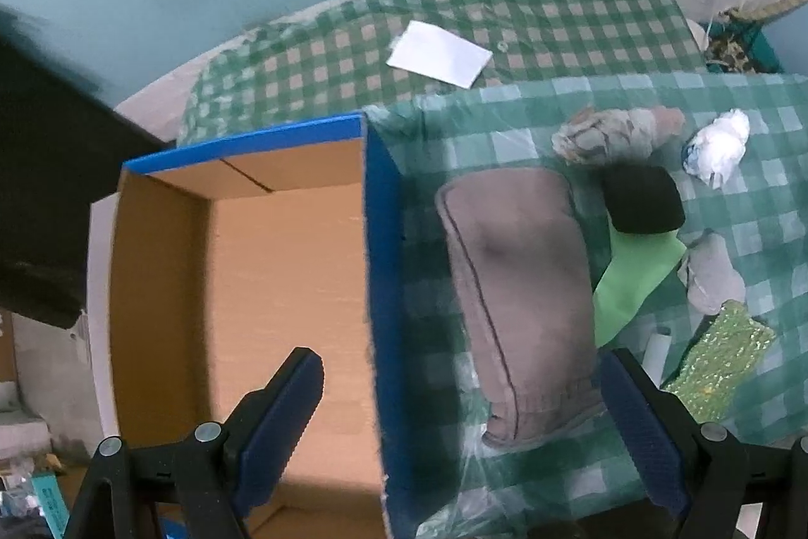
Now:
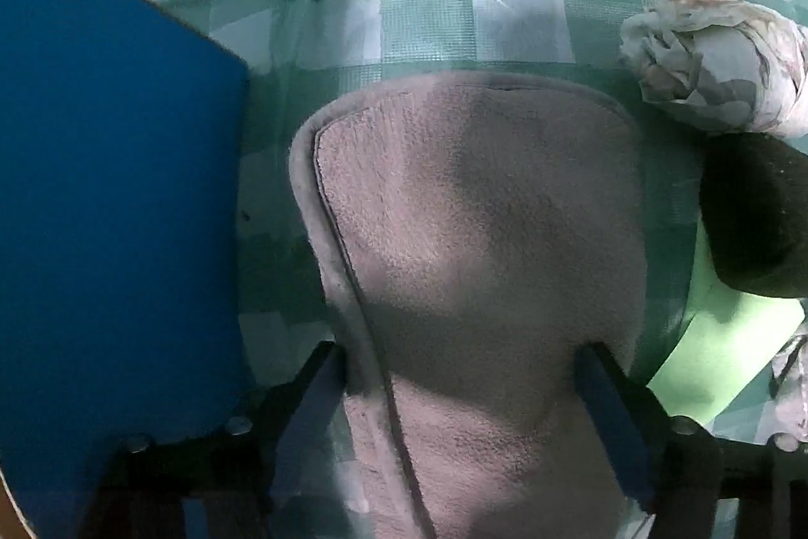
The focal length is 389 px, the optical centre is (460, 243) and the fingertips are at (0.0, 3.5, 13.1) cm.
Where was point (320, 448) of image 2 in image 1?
[449, 346]
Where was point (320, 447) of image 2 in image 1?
[448, 345]
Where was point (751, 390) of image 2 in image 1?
[671, 296]
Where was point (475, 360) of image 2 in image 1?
[517, 276]
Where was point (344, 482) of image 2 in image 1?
[460, 369]
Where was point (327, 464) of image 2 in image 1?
[451, 357]
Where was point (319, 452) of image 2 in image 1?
[448, 349]
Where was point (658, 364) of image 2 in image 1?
[604, 281]
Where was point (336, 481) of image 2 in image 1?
[454, 370]
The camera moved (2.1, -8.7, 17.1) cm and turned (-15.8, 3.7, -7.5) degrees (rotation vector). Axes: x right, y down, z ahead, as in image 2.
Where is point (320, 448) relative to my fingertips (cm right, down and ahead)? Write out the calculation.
Match in image 1: (449, 346)
Lens distortion: too large to triangulate
Depth ≈ 13.7 cm
Right of the camera ≈ -5.8 cm
Down from the camera ≈ 8.5 cm
From the fingertips = (right, down, depth) − fingertips = (-5.8, 8.5, 13.7) − (0.0, 3.5, 13.1) = (-5.8, 5.0, 0.6) cm
Would the fingertips close on that exact spot? no
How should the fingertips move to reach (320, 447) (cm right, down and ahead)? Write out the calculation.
Match in image 1: (448, 345)
Lens distortion: too large to triangulate
Depth ≈ 13.6 cm
Right of the camera ≈ -5.7 cm
Down from the camera ≈ 8.3 cm
From the fingertips = (right, down, depth) − fingertips = (-5.7, 8.3, 13.6) − (0.0, 3.5, 13.1) = (-5.7, 4.8, 0.5) cm
Would the fingertips close on that exact spot? no
